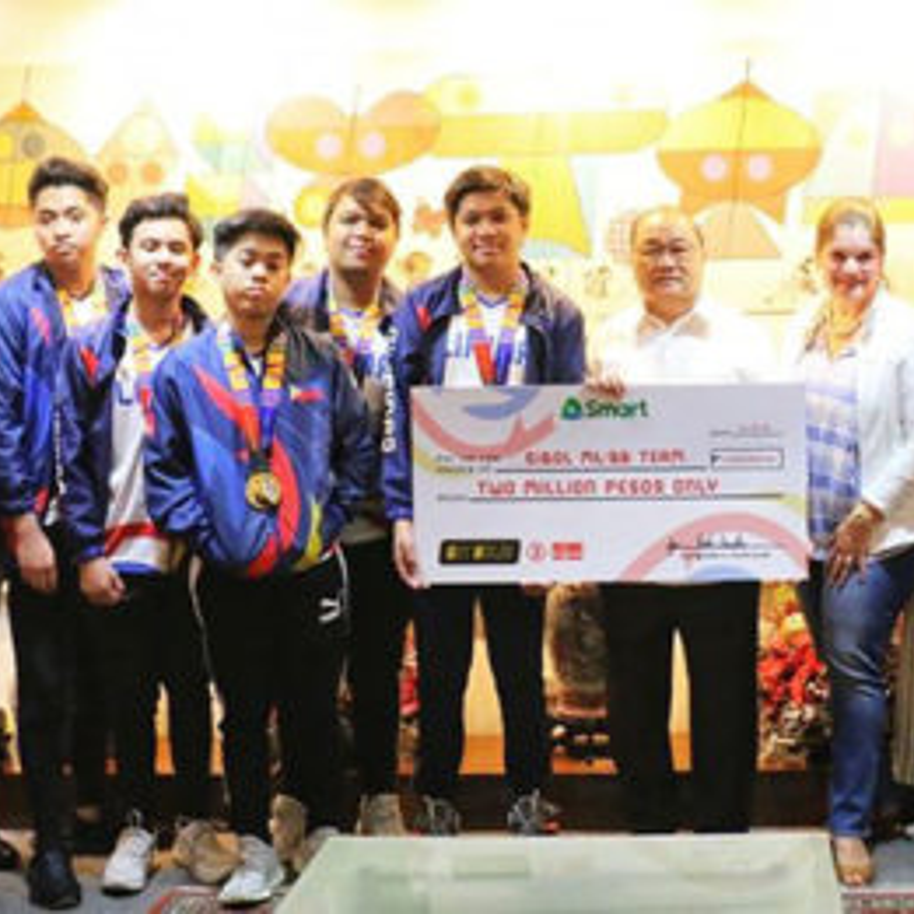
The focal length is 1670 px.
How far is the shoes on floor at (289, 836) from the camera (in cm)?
398.8
